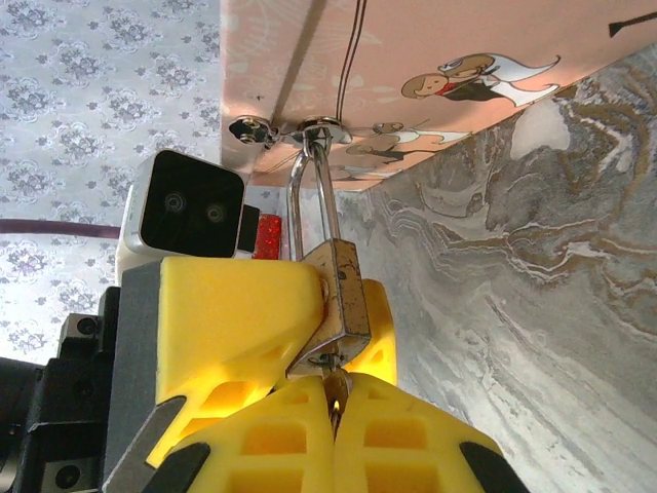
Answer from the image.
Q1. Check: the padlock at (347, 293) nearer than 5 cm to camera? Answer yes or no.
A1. No

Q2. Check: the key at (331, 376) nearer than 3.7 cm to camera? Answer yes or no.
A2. No

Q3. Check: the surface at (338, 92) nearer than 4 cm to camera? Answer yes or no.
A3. No

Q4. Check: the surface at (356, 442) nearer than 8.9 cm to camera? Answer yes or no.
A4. Yes

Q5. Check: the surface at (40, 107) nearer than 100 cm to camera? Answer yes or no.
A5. Yes

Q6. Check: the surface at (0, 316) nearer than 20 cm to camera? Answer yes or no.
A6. No

